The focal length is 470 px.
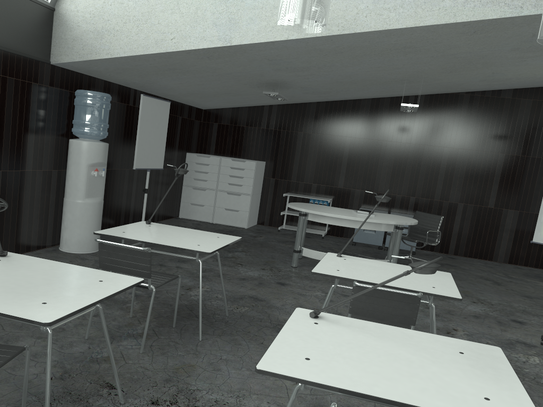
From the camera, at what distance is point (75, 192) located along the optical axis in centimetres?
509

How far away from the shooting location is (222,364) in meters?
3.00

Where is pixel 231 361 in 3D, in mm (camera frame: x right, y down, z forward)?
(-257, 1028, 3053)

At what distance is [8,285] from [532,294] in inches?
229

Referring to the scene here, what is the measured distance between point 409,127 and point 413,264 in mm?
6458

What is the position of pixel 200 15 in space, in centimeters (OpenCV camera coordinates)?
(-67, -178, 445)

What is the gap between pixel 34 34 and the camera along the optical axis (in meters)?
4.60

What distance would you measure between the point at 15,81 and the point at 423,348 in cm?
434

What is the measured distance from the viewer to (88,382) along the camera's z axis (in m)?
2.60

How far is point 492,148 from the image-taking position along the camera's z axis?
7.56 meters

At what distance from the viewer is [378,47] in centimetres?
464

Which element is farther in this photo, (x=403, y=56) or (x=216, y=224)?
(x=216, y=224)

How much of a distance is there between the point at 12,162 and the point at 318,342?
396 centimetres

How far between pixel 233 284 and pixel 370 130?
173 inches

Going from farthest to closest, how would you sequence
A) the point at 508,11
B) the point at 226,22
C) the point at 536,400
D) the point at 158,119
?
the point at 158,119, the point at 226,22, the point at 508,11, the point at 536,400

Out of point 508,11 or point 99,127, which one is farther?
point 99,127

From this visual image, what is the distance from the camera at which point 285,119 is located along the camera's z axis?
837 cm

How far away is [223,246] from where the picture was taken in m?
3.39

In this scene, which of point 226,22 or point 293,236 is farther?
point 293,236

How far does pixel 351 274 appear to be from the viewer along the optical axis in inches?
118

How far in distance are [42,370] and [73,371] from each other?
17cm

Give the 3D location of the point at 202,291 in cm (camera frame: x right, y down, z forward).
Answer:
(-64, 82, 441)

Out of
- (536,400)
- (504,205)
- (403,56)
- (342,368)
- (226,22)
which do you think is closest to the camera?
(342,368)
